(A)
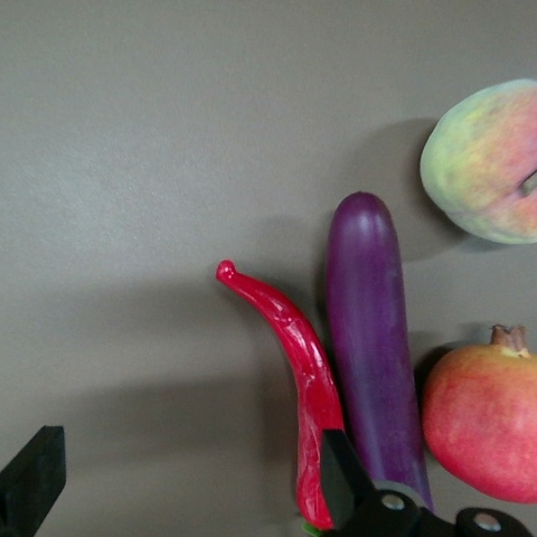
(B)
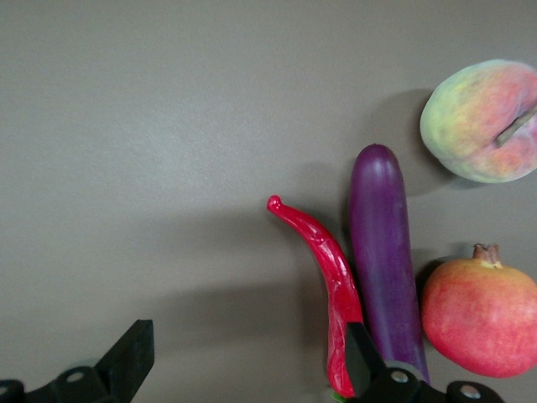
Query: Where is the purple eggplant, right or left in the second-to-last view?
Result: Right
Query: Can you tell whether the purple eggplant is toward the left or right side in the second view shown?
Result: Right
